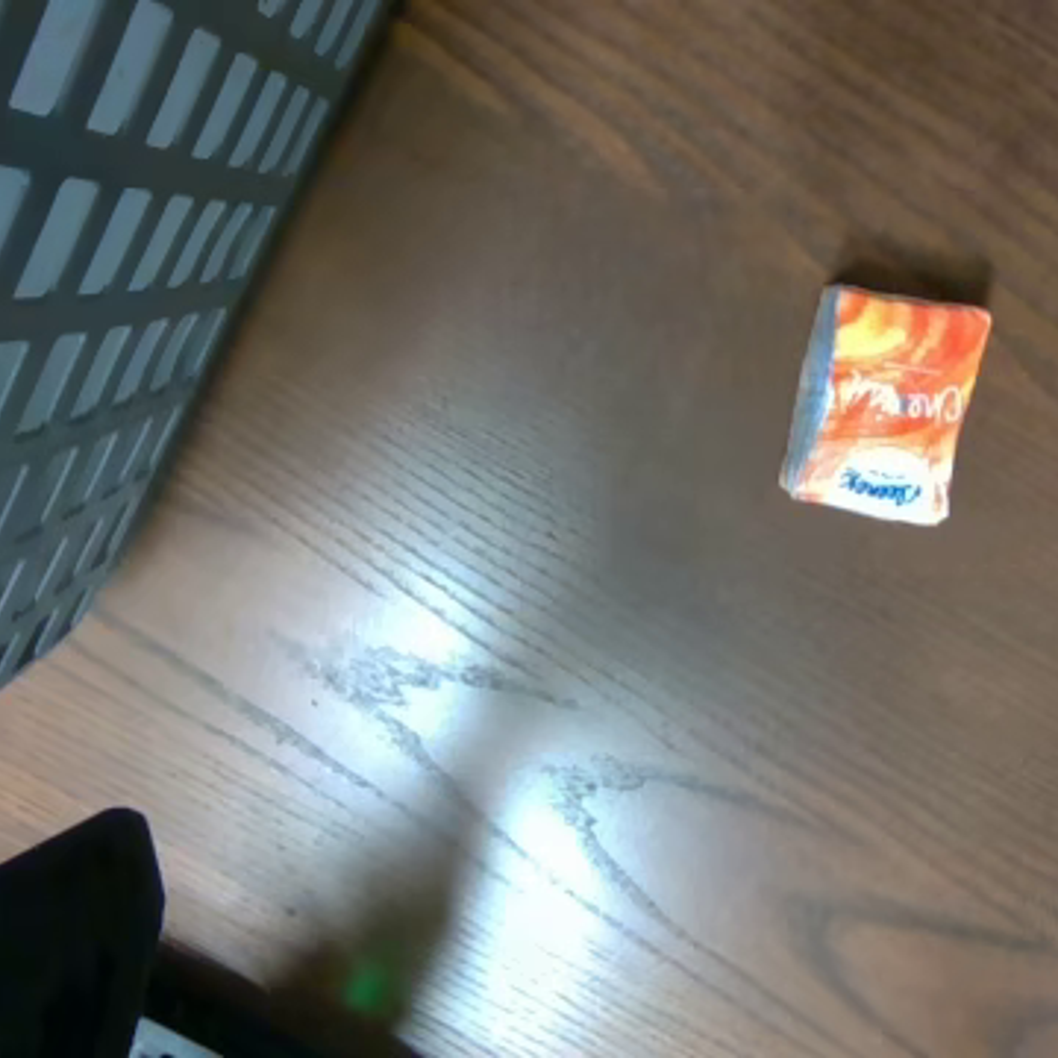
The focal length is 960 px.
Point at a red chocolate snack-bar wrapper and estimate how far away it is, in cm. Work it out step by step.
Pixel: (897, 348)
Edge pixels: (860, 513), (907, 298)
Apparent size = sqrt((907 - 860)^2 + (513 - 298)^2) = 220 px
Physical size ≈ 7.4 cm
Depth = focal length * physical size / apparent size = 960 * 7.4 / 220 = 32.3 cm
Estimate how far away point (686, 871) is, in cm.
39.4
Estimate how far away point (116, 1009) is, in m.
0.094
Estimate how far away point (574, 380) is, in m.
0.352
